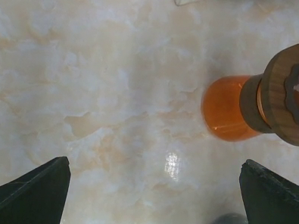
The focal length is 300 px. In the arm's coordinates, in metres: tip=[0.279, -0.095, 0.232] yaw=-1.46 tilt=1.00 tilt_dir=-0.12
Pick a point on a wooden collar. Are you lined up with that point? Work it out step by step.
Wooden collar: pixel (287, 95)
Where the gripper would land if it went straight down: (94, 160)
Offset right in the image ≈ 0.154 m
Offset up in the image ≈ 0.060 m
Image right, in the arm's axes = (cos(yaw), sin(yaw)) = (cos(-1.46), sin(-1.46)) = (0.111, -0.994)
Image up, in the arm's axes = (-sin(yaw), cos(yaw)) = (0.994, 0.111)
Move = offset right · image right + offset up · image up = 0.154 · (0.111, -0.994) + 0.060 · (0.994, 0.111) = (0.077, -0.146) m
Target = tip + move = (0.279, -0.095) + (0.077, -0.146) = (0.356, -0.241) m
Length of the move = √(0.077² + (-0.146)²) = 0.165 m
Lined up (within 0.02 m)? 0.165 ≥ 0.02, so no
